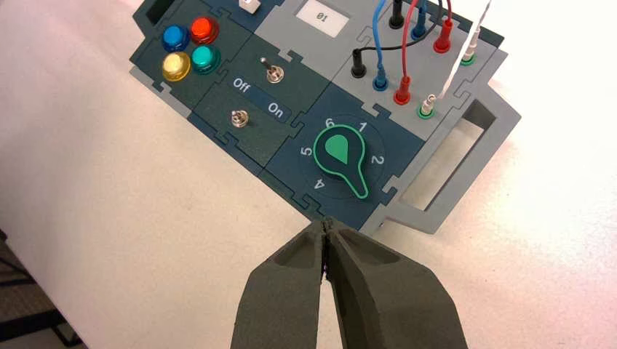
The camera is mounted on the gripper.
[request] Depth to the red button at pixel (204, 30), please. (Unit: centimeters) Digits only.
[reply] 31.9
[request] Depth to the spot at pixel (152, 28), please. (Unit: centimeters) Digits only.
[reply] 34.6
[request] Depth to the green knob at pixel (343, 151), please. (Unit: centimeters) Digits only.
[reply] 24.9
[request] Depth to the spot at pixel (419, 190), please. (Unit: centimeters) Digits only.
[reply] 33.1
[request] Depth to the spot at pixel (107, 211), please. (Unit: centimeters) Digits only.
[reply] 42.0
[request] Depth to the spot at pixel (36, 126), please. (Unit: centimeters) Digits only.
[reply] 48.1
